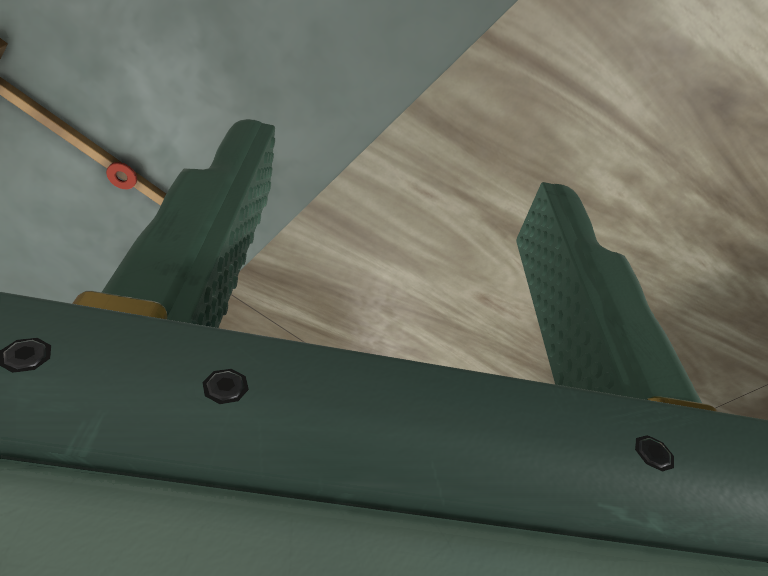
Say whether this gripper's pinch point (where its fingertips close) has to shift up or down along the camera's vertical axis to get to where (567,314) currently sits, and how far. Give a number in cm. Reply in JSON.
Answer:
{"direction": "down", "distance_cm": 3.3}

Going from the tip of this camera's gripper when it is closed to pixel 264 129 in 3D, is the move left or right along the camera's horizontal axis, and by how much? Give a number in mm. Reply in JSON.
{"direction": "left", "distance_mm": 35}

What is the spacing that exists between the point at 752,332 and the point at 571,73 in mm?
992

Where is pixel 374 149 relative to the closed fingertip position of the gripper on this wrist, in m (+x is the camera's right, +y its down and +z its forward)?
(-0.027, -0.291, 1.120)

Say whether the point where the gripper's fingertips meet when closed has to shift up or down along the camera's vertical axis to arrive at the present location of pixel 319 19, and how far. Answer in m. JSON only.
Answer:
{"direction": "up", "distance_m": 0.145}

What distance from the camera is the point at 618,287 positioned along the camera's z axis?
0.11 m

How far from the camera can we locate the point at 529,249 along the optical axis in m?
0.14

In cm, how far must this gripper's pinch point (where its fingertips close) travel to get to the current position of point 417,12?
24.9

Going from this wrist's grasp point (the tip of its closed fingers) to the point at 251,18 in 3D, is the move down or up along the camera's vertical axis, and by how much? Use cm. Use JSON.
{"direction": "up", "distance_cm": 14.6}

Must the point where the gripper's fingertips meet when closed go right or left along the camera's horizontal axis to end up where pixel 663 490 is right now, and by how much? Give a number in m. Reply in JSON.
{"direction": "right", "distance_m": 0.026}

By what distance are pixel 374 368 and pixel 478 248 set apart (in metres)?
1.40

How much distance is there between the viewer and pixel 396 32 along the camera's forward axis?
35.8 cm

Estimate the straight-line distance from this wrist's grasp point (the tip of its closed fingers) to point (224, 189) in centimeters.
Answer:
5.5

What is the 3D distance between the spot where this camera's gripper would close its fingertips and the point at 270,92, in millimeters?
273

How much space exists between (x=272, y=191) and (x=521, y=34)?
874mm

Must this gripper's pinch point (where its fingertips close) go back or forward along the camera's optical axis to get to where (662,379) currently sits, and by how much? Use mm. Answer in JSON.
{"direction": "back", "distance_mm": 55}

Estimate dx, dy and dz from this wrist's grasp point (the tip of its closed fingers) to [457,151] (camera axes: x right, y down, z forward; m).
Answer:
(0.163, -0.285, 1.117)

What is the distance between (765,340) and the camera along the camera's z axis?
1.61 m

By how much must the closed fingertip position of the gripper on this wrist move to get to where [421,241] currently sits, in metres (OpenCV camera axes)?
(0.092, -0.093, 1.278)

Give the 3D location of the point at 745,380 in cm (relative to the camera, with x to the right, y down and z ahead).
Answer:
(112.9, 28.9, 172.4)
